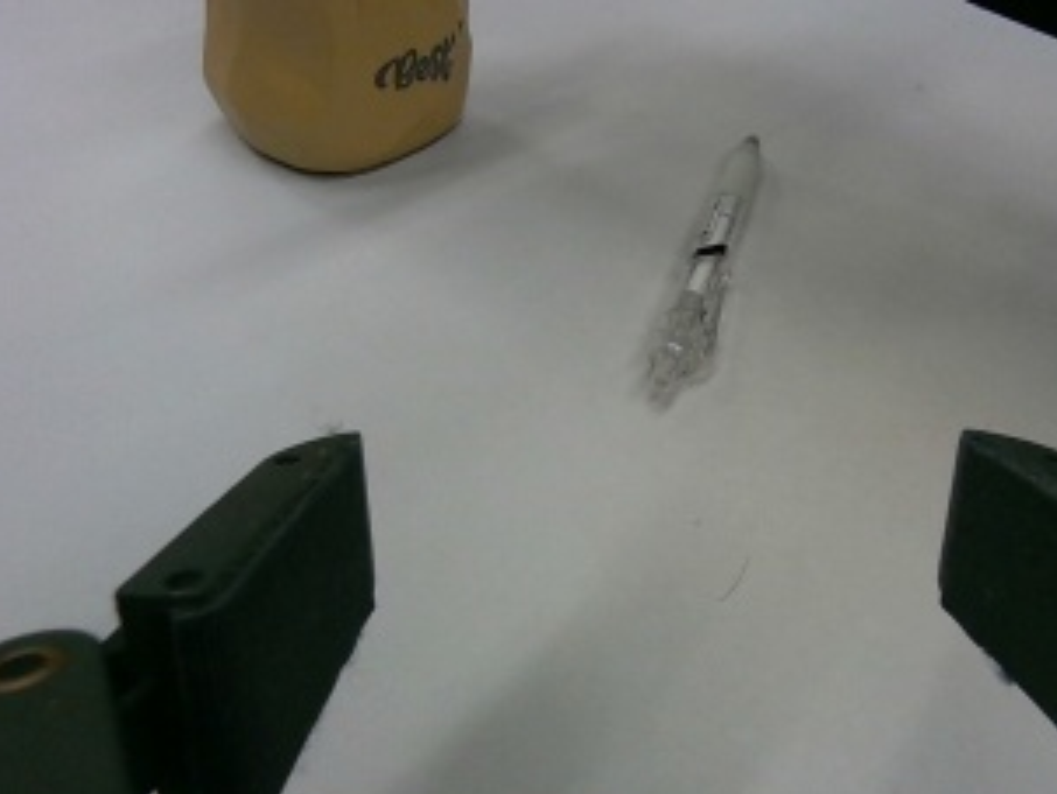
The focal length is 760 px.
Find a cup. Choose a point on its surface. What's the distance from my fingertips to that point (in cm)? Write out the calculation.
Where the fingertips would meet: at (663, 470), depth ≈ 11.4 cm
Cup: at (334, 78), depth ≈ 21.9 cm
Forward = object depth − fingertip depth = 21.9 − 11.4 = 10.5 cm
Right of the fingertips ≈ -8.6 cm
Down from the fingertips ≈ -10.6 cm
Straight-line distance = √(forward² + right² + down²) = √(10.5² + (-8.6)² + (-10.6)²) = 17.2 cm
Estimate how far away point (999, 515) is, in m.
0.088
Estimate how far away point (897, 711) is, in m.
0.152
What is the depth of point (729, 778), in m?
0.138
